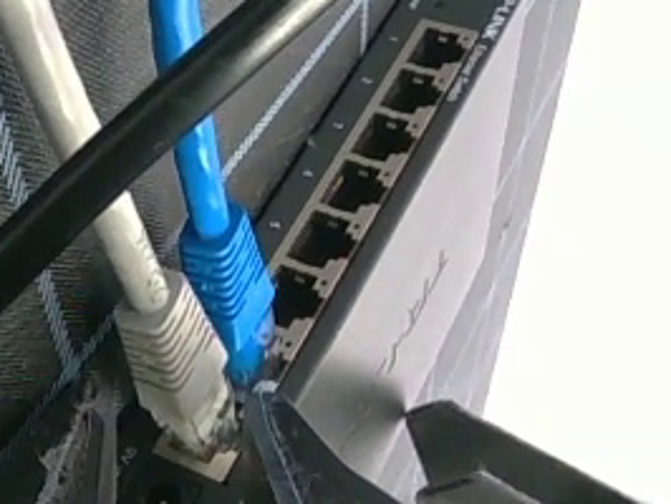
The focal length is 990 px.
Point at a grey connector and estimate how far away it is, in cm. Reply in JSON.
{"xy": [175, 351], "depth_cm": 13.9}
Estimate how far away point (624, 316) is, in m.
0.64
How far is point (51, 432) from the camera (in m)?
0.13
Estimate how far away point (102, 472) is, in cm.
13.9
